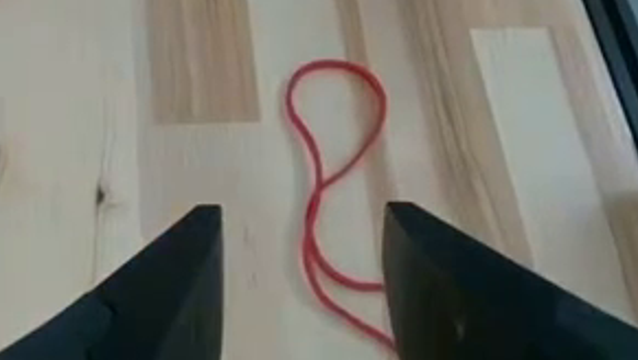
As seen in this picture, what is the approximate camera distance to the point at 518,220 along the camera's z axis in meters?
0.257

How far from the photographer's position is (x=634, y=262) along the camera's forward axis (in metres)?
0.261

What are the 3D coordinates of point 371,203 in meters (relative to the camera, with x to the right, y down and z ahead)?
(0.017, 0.007, 0.247)

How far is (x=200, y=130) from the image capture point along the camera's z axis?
0.243 metres

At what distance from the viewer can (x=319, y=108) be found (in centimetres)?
25.6

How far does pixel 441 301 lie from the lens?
0.284ft

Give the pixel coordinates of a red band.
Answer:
(314, 207)

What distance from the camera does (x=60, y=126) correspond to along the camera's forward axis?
9.12 inches

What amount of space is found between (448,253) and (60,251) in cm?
16.1

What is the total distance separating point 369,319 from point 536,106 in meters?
0.107

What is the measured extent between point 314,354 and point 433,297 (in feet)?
0.466

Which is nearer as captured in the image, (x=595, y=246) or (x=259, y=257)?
(x=259, y=257)

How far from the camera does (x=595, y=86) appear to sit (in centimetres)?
28.6

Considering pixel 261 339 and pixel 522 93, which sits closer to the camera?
pixel 261 339

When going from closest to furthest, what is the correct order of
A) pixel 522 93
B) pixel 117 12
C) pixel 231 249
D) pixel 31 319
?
pixel 31 319, pixel 231 249, pixel 117 12, pixel 522 93

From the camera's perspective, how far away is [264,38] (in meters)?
0.262

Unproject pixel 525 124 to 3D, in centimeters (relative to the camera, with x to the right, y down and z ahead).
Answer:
(7.5, -2.1, 27.2)

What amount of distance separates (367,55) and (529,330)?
0.207m
